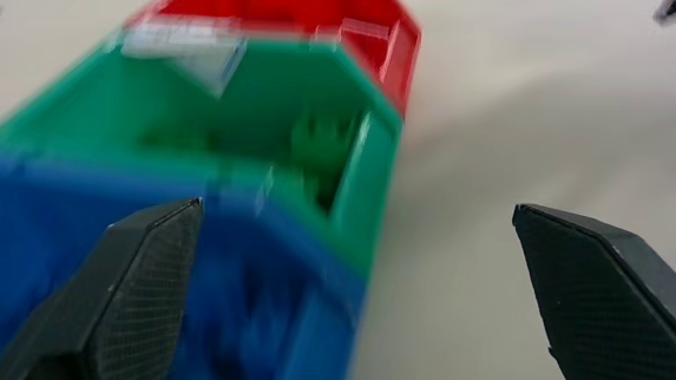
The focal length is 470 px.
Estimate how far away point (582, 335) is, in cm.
7.6
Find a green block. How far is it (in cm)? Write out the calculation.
Location: (301, 131)
Edge pixels: (75, 67), (389, 173)
Apparent size = √((389 - 75)² + (173 - 67)²) = 331 px
True size ≈ 17.7 cm
Distance = focal length × true size / apparent size = 470 × 17.7 / 331 = 25.1 cm
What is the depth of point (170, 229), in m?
0.082
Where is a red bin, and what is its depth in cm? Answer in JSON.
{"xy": [346, 5], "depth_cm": 36.2}
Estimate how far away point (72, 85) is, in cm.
24.0
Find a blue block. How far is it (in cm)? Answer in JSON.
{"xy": [273, 308], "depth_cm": 18.6}
